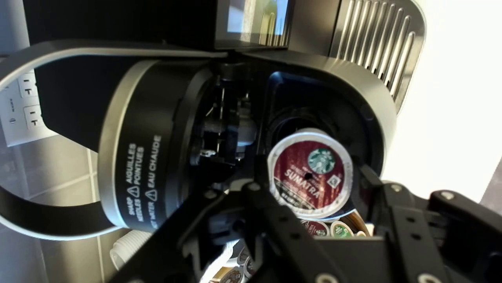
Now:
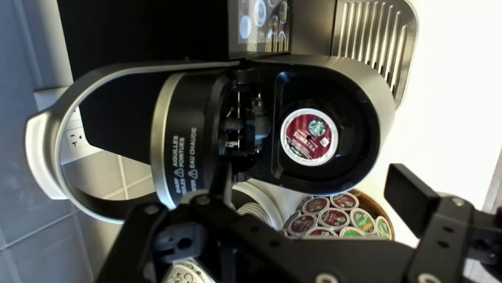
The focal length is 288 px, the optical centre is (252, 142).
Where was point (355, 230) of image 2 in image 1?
hidden
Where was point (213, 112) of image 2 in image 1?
[186, 115]
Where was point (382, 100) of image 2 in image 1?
[387, 117]
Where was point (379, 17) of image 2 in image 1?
[386, 19]
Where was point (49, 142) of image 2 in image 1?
out of view
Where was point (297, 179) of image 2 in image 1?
hidden
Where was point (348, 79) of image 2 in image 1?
[353, 91]
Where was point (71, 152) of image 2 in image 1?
[29, 132]
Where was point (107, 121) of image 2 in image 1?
[66, 104]
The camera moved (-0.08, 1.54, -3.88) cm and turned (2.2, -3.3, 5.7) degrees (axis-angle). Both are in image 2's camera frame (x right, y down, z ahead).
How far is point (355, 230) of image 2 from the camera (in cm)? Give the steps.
Match in image 1: hidden, so can't triangulate
Depth ≈ 45.0 cm
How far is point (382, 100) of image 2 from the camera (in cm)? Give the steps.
Match in image 1: (387, 117)
Lens distortion: small
With the camera's turn undone = (387, 117) rotated by (-2.2, 3.3, -5.7) degrees = (405, 113)
Shift in x = 405 − 382 = 23 px
Pixels from centre = 405 − 252 = 153 px
Depth = (focal length × move right − pixels from centre × move ahead) / shift = (288 × (-0.08) − 153 × (-3.88)) / 23 = (-23.04 − (-593.64)) / 23 = 570.6 / 23 = 24.8 cm
